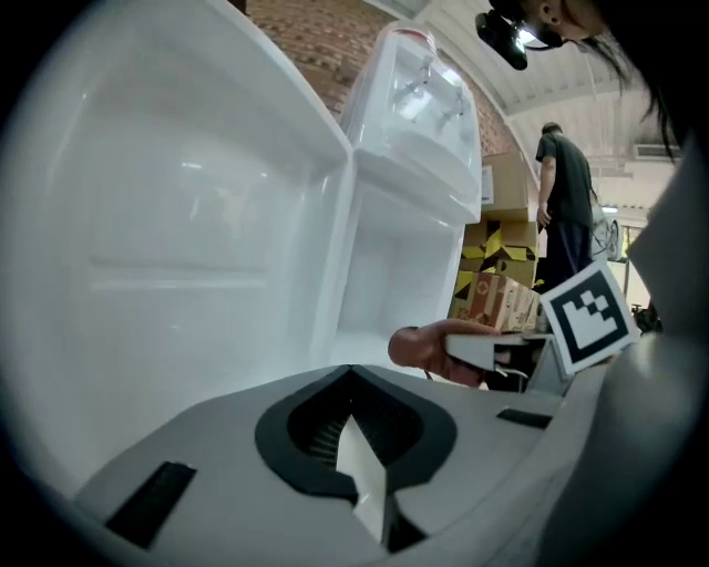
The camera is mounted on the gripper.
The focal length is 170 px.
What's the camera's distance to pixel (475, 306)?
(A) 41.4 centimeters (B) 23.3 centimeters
(A)
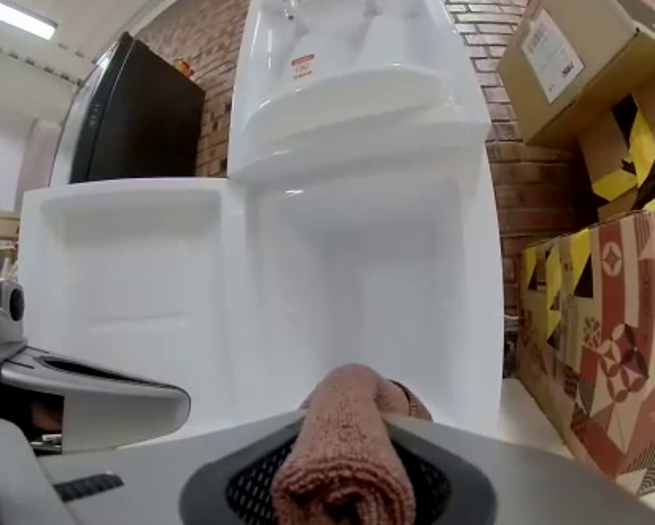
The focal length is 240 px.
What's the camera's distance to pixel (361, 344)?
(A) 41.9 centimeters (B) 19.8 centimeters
(A)
